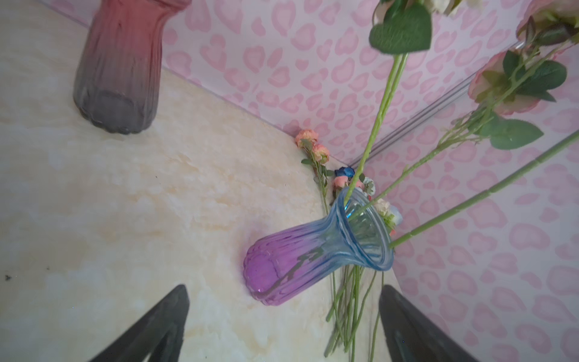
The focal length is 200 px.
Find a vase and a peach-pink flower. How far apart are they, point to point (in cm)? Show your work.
Vase: pixel (290, 259), depth ≈ 28.9 cm
Peach-pink flower: pixel (308, 134), depth ≈ 66.6 cm
Offset in the image plane ≈ 25.7 cm
Depth offset = 66.6 - 28.9 = 37.7 cm
Distance = √(offset in the image plane² + depth offset²) = √(25.7² + 37.7²) = 45.6 cm
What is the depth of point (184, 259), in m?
0.30
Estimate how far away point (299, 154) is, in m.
0.69
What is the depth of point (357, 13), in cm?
49.1
